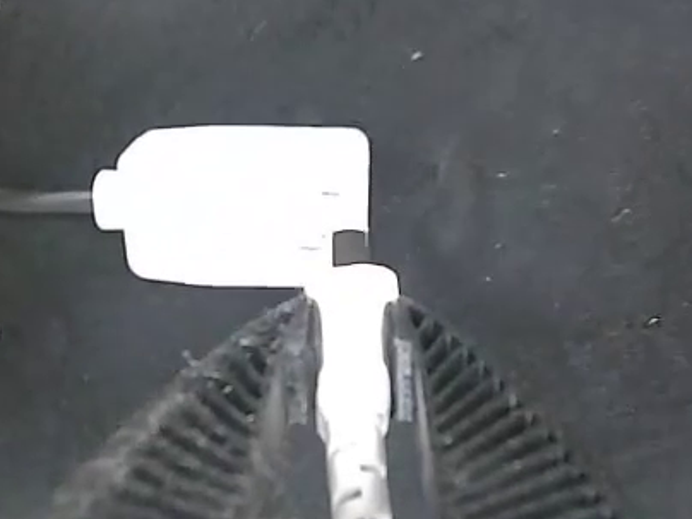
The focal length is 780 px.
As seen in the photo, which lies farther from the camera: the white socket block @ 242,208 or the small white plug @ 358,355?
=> the white socket block
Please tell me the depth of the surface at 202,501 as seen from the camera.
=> 89 mm
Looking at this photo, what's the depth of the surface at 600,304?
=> 185 mm
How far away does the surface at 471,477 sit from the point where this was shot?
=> 91 mm
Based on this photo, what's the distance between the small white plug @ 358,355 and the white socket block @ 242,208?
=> 51 mm
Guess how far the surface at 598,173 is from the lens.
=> 171 mm
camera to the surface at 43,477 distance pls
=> 204 mm
